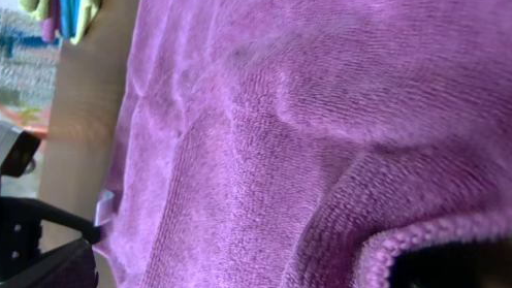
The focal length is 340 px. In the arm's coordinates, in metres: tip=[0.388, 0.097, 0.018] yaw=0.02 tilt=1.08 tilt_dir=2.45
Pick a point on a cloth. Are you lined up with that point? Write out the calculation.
Cloth: at (339, 136)
Going straight down, the gripper lands at: (306, 258)
Offset right in the image ≈ 0.019 m
Offset up in the image ≈ 0.039 m
Image right, in the arm's axes = (cos(yaw), sin(yaw)) = (cos(0.02), sin(0.02)) = (1.000, 0.020)
Image up, in the arm's axes = (-sin(yaw), cos(yaw)) = (-0.020, 1.000)
Move = offset right × image right + offset up × image up = 0.019 × (1.000, 0.020) + 0.039 × (-0.020, 1.000) = (0.018, 0.039) m
New position = tip + move = (0.388, 0.097) + (0.018, 0.039) = (0.406, 0.136) m
Distance to move = √(0.018² + 0.039²) = 0.043 m
Lined up (within 0.02 m)? 0.043 ≥ 0.02, so no
